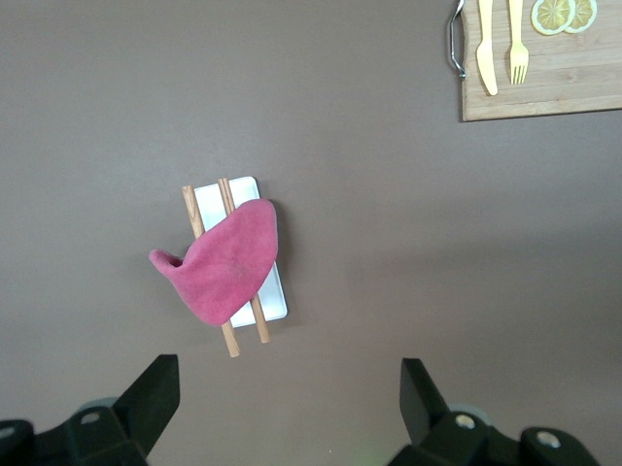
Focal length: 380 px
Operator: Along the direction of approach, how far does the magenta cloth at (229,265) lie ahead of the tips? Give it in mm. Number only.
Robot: 332
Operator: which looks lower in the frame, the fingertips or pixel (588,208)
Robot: the fingertips
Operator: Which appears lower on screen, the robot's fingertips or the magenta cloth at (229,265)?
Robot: the robot's fingertips
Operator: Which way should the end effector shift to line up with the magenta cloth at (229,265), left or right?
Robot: left
